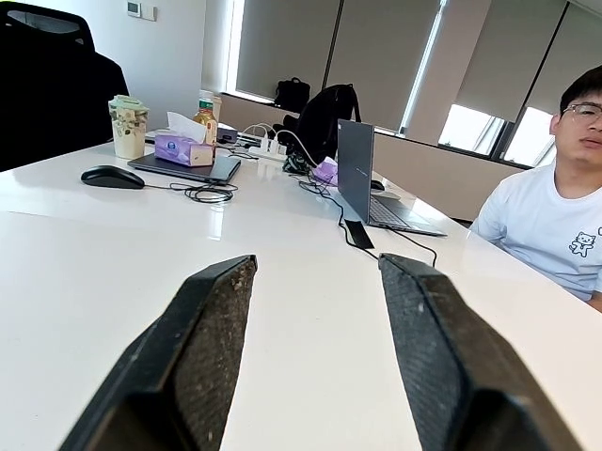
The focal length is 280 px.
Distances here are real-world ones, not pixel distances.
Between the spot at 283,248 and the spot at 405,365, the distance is 43.3 cm.
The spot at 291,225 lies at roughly 60.4 cm from the camera.
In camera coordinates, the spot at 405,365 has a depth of 7.6 cm.
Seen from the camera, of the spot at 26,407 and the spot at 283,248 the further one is the spot at 283,248.
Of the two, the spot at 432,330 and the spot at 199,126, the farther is the spot at 199,126.
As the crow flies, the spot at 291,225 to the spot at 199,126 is 40.5 cm.
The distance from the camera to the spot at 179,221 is 50.5 cm.
